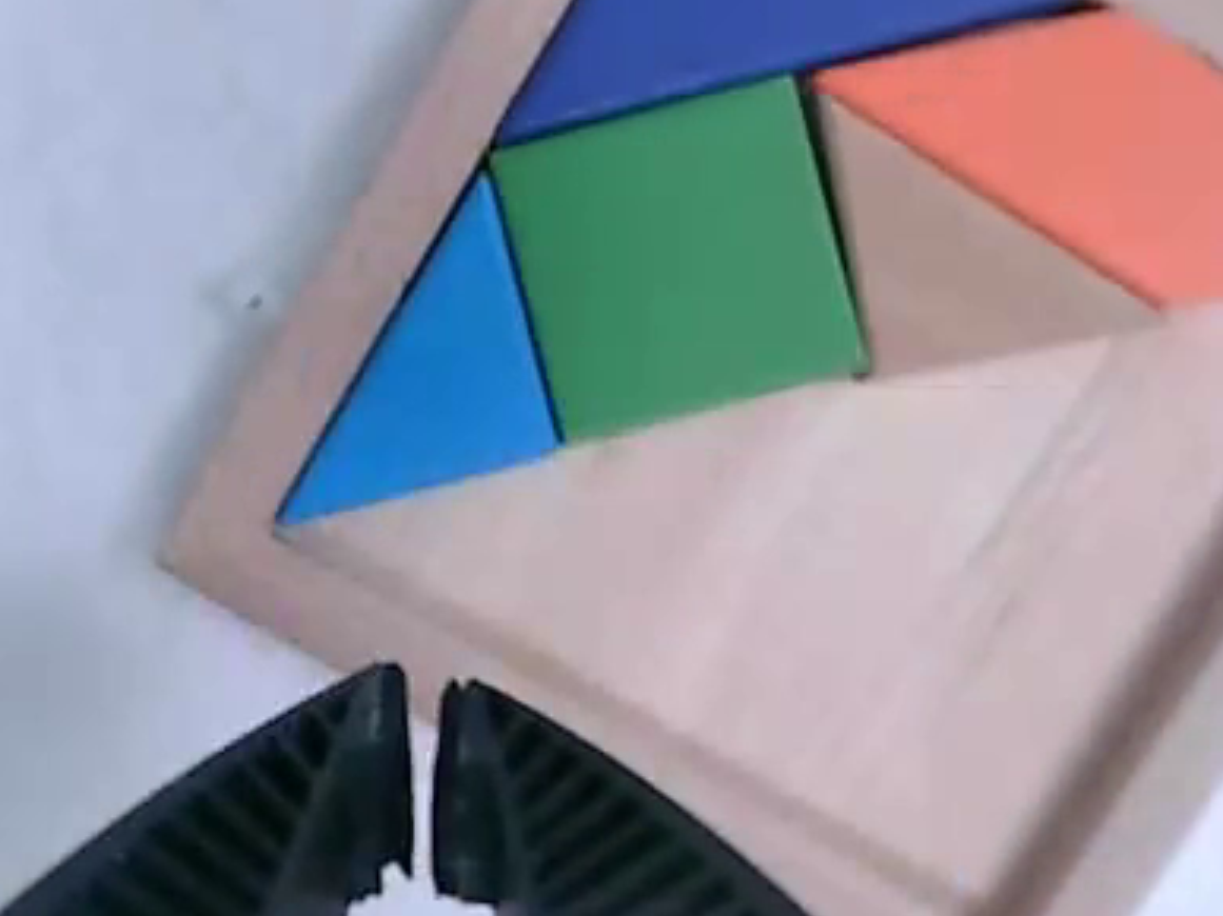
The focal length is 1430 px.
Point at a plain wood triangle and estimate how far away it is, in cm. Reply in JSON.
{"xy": [965, 273], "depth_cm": 17.4}
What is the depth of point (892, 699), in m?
0.183
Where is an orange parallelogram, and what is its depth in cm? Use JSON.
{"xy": [1132, 150], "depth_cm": 17.0}
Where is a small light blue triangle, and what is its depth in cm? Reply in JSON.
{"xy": [447, 374], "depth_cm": 17.9}
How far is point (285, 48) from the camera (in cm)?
18.6
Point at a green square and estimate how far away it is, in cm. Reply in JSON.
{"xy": [674, 257], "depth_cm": 17.6}
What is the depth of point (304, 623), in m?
0.184
